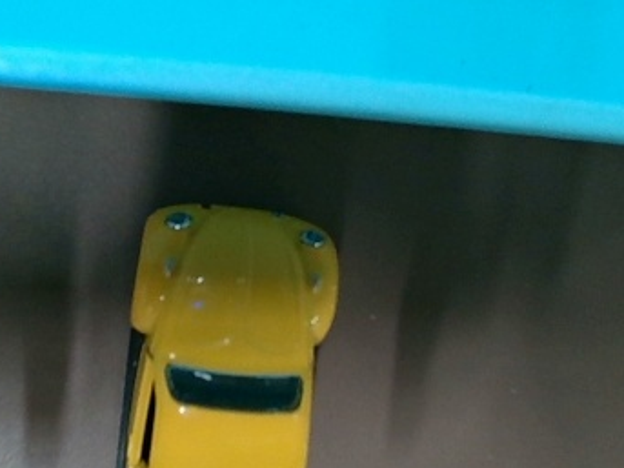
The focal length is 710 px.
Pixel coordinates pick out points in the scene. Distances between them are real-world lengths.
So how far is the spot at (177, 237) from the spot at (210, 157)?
2.8 centimetres

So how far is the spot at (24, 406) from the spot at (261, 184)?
8.3 centimetres

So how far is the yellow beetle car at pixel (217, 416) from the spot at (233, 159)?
6.8 centimetres

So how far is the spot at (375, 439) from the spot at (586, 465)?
6.5 centimetres

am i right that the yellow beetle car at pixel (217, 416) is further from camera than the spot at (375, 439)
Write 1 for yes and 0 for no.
0

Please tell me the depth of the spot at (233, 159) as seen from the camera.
17.8 centimetres

